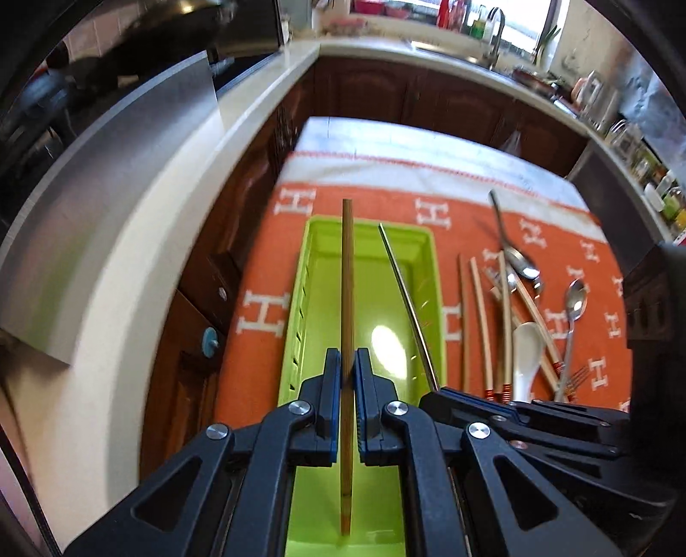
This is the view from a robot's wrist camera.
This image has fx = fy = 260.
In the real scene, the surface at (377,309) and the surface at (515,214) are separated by 0.288 metres, point to point.
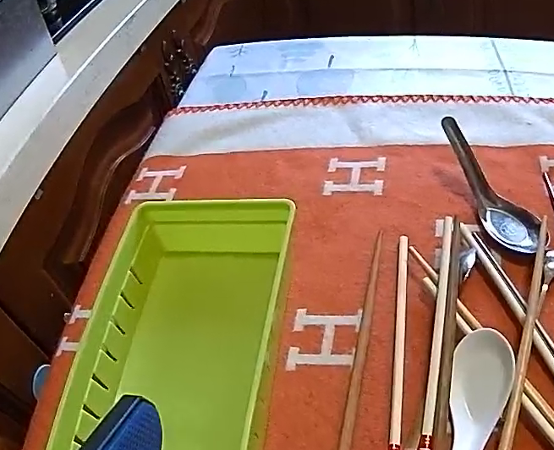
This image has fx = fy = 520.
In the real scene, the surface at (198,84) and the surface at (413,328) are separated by 0.384 metres, point to point.
